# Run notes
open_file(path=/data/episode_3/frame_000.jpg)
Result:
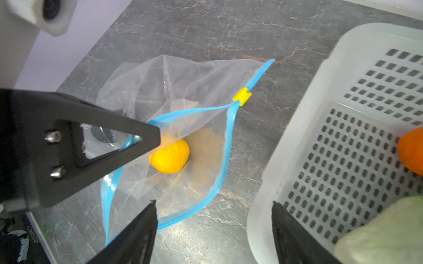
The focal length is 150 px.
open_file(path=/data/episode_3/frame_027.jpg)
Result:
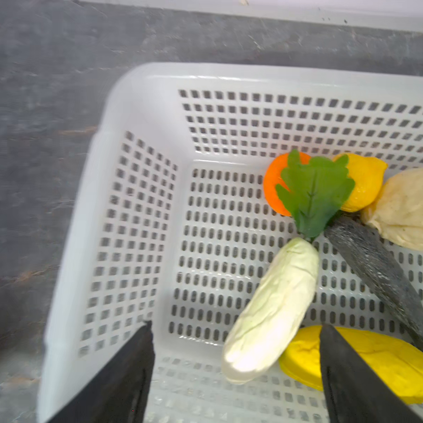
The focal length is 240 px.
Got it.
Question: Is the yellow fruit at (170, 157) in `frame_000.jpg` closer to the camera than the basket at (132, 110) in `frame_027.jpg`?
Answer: No.

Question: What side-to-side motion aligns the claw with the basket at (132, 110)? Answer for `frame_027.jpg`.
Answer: Left by 8.2 cm.

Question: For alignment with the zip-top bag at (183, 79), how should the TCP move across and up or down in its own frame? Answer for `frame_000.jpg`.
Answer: Left by 6.4 cm and up by 2.7 cm.

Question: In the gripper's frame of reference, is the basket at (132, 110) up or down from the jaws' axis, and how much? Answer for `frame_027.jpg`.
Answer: Up by 6.4 cm.

